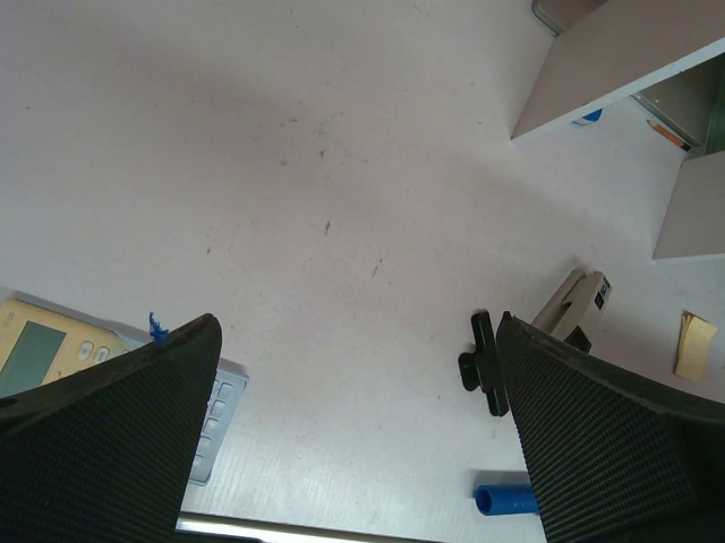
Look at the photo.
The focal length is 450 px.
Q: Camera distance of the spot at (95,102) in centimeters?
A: 31.1
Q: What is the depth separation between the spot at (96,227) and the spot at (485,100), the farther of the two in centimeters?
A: 14.3
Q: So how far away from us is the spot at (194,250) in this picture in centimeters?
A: 33.1
